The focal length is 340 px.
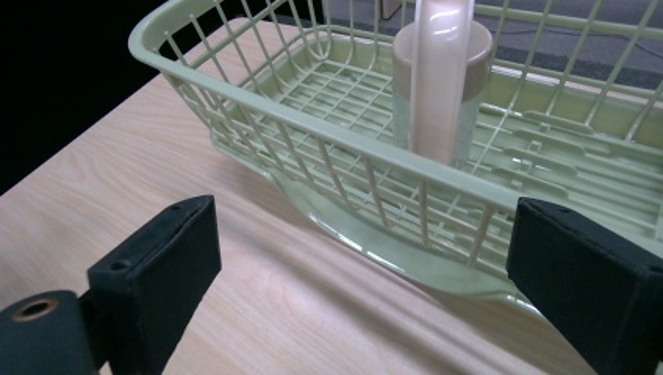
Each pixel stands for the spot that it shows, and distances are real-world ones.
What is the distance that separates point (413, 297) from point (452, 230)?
0.06 meters

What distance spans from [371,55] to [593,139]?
0.721 feet

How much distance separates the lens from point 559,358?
0.22 meters

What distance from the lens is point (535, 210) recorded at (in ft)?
0.28

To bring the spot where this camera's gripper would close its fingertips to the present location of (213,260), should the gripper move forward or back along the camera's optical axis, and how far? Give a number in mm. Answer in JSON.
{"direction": "back", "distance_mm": 20}

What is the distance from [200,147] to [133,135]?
106 millimetres

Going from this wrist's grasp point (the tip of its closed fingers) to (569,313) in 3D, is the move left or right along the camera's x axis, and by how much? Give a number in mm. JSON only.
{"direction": "right", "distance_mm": 46}

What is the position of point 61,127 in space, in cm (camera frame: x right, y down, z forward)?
(-95.5, -21.3, 119.6)

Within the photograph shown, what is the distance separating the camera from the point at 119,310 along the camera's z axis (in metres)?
0.06

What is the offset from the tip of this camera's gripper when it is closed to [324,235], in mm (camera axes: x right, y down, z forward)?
(-14, 35, 185)

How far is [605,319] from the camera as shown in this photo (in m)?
0.07

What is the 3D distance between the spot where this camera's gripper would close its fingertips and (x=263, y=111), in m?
0.09

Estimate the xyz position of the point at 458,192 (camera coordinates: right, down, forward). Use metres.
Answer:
(0.048, 0.002, 0.128)

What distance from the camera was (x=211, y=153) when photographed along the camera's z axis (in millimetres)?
381

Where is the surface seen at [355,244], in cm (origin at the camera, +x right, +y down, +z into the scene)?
(2.1, 4.8, 28.4)

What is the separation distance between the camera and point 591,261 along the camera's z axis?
0.228 ft

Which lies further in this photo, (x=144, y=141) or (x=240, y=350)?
(x=144, y=141)

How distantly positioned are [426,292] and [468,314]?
3.2cm

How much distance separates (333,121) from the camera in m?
0.34

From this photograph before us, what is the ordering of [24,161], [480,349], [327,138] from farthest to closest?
[24,161] → [480,349] → [327,138]

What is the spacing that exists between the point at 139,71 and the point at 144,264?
5.066 ft

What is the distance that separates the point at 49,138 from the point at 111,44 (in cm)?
39.7

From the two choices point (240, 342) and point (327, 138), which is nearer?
point (327, 138)

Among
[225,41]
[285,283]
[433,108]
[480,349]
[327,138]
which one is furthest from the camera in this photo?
[225,41]

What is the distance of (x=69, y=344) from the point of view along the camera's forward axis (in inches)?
1.93

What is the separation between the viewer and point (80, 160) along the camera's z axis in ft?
1.35
